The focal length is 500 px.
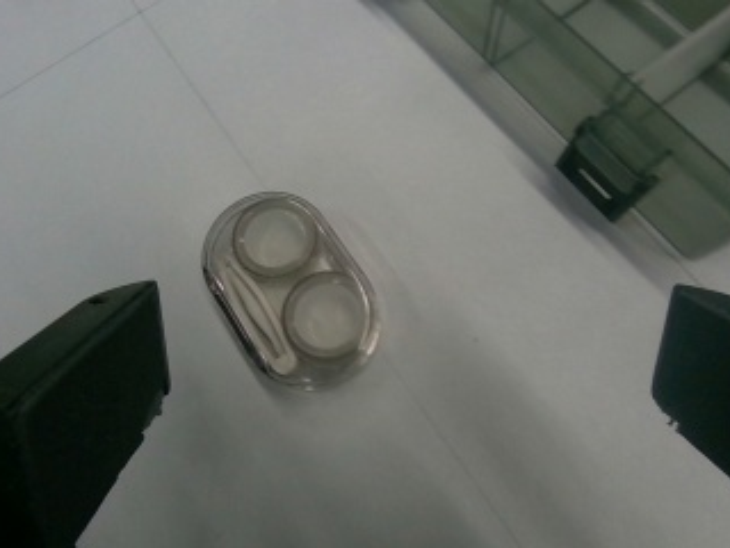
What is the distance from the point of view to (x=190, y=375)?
160 millimetres

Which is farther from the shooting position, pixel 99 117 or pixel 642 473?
pixel 99 117

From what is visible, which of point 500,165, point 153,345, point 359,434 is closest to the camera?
point 153,345

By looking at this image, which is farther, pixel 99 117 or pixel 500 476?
pixel 99 117

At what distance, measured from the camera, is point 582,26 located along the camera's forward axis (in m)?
0.182

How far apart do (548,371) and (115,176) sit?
0.544 ft

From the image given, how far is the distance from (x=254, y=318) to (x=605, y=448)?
108mm

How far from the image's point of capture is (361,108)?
182mm

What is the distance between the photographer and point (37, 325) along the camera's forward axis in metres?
0.168

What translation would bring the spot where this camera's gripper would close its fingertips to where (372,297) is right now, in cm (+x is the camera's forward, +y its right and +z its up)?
(4.6, -0.5, 0.1)

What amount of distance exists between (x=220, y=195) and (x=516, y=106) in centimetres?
11.0

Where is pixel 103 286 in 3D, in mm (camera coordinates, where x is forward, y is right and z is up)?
(171, -91, -4)

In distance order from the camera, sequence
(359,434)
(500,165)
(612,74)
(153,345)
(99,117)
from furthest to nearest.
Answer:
1. (99,117)
2. (500,165)
3. (359,434)
4. (612,74)
5. (153,345)

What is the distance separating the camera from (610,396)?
146 mm

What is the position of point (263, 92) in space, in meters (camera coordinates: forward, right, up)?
(0.188, -0.039, 0.069)

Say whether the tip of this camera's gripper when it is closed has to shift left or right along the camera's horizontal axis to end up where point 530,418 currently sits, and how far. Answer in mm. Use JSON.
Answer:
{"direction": "right", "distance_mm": 41}

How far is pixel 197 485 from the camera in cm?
15.0

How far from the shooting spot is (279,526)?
0.145m

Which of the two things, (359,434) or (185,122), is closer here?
(359,434)

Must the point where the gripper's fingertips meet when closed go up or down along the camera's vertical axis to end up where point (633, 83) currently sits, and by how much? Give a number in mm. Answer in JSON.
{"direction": "up", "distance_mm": 57}

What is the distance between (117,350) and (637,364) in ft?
0.462

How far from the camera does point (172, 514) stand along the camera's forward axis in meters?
0.148

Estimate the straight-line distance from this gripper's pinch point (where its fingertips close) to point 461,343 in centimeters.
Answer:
5.0

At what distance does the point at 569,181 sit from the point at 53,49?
0.210 m

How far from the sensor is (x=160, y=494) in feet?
0.493

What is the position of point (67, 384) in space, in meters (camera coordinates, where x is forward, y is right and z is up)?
(0.062, -0.038, -0.014)

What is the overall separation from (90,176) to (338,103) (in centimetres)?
9.7
